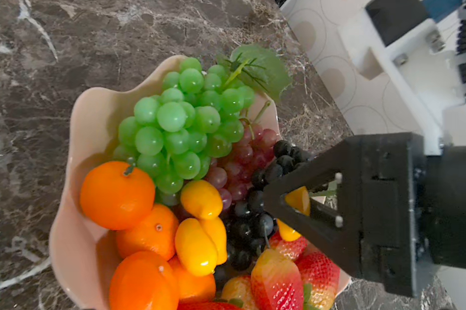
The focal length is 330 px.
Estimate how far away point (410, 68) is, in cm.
18.4
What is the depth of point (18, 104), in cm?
25.2
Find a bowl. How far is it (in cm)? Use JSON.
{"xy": [83, 257], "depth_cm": 18.6}
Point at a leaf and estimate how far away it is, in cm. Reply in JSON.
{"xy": [264, 74], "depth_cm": 30.4}
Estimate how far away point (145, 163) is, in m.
0.23
